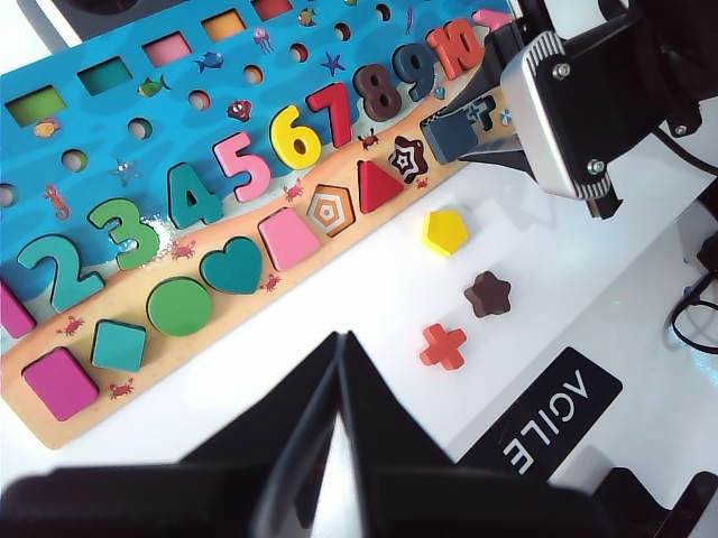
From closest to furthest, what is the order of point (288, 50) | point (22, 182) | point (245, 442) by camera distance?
point (245, 442) < point (22, 182) < point (288, 50)

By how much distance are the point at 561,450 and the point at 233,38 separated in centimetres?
39.3

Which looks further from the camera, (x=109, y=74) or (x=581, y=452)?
(x=581, y=452)

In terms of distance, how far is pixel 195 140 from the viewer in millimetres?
306

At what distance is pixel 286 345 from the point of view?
329 millimetres

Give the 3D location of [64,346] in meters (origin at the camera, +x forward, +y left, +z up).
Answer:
(0.276, 0.164, -0.041)

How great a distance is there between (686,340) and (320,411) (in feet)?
1.61

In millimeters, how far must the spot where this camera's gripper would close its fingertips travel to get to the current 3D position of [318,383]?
31

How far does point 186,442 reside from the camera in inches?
11.90

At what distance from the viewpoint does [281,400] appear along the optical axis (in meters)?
0.10

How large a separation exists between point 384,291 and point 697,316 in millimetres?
342

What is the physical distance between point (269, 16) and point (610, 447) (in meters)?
0.43

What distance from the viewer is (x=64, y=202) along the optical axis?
0.28 metres

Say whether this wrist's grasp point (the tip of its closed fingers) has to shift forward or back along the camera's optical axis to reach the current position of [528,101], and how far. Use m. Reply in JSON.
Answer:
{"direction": "forward", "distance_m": 0.089}

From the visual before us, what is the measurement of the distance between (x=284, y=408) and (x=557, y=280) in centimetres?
35.7

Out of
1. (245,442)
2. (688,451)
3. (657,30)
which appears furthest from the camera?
(688,451)

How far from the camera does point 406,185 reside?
0.38 m

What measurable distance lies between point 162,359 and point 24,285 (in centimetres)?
8.1

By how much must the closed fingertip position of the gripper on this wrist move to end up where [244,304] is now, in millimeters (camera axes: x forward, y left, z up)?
(182, 72, 0)

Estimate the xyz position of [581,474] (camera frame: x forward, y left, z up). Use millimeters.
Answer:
(422, -177, -168)

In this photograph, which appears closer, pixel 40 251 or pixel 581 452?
pixel 40 251

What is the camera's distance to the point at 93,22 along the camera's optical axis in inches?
11.69

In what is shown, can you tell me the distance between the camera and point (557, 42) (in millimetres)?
222

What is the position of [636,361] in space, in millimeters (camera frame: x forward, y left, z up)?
(464, -245, -82)

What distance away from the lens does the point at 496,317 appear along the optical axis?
386 mm

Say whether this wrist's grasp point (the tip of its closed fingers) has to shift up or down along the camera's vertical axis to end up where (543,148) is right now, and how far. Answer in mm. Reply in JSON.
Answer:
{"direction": "up", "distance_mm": 77}
